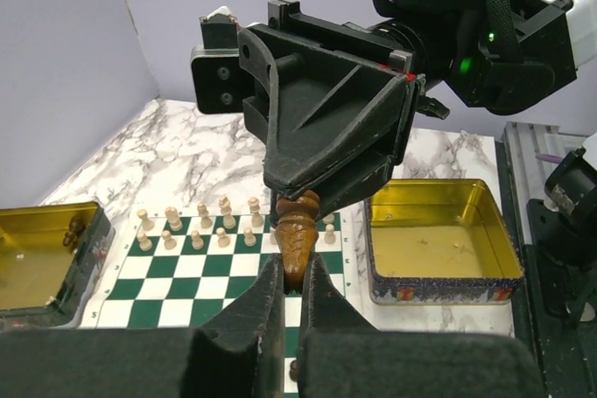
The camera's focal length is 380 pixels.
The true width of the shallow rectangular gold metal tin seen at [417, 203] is 7.1 in.
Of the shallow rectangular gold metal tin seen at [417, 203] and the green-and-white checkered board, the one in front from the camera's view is the green-and-white checkered board.
